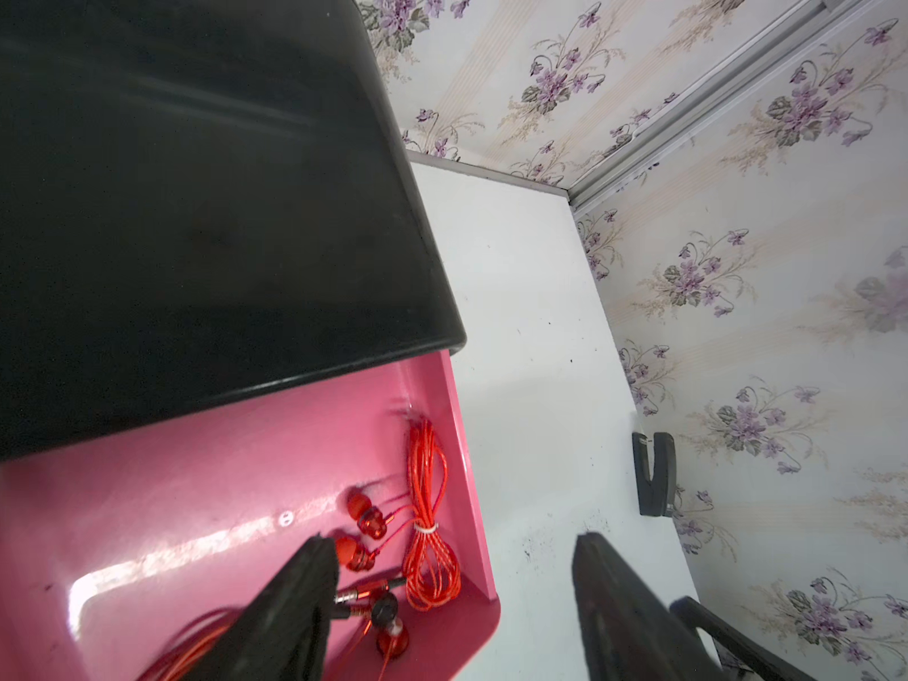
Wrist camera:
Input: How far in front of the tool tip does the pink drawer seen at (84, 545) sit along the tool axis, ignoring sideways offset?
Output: Around 2.1 cm to go.
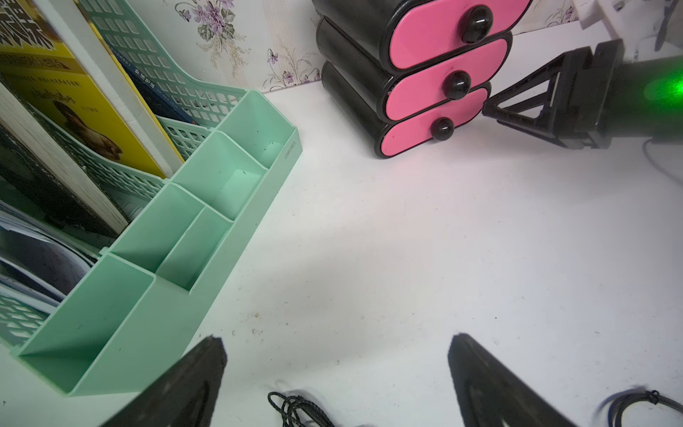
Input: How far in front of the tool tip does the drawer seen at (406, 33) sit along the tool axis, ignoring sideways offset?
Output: Around 21.1 cm to go.
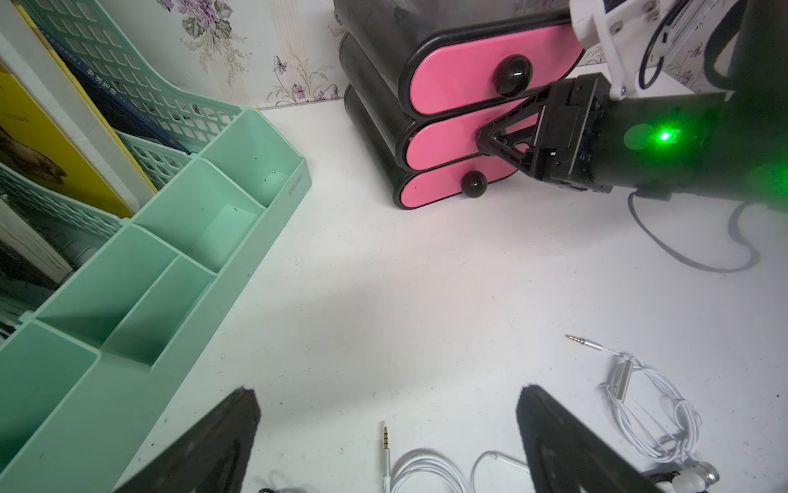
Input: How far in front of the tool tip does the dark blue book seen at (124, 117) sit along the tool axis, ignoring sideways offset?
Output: Around 26.2 cm to go.
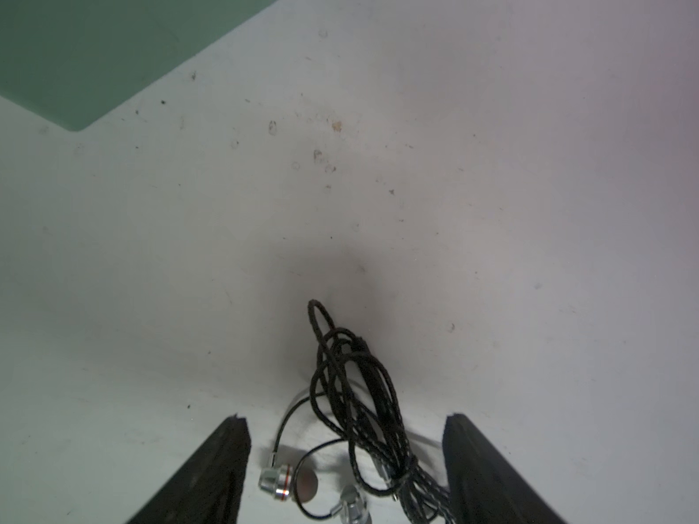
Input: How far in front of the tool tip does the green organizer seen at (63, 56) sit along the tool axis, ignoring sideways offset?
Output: Around 4.3 cm to go.
